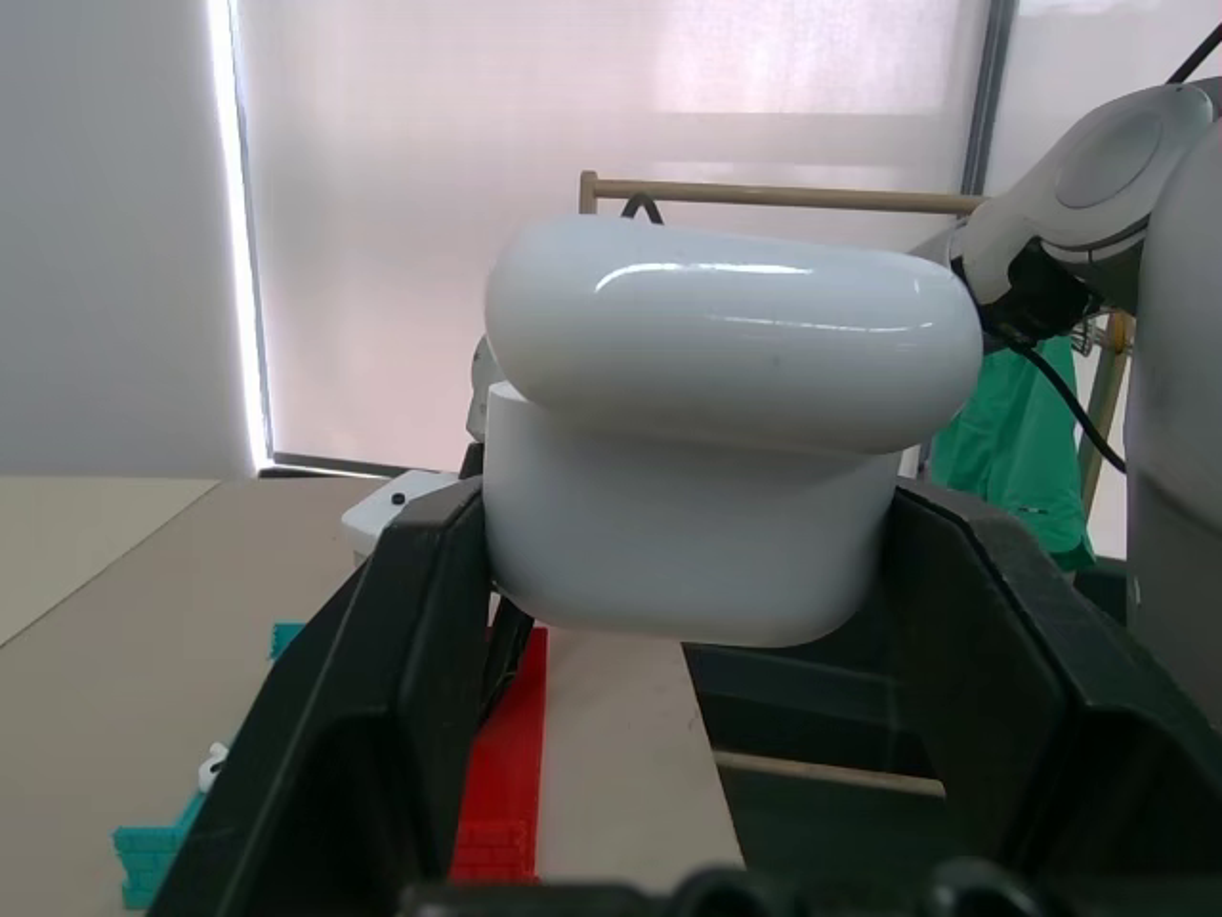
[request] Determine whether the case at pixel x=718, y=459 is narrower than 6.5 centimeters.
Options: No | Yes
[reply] Yes
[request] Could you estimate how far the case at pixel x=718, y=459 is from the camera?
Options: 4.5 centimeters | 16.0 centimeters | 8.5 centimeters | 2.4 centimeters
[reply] 8.5 centimeters
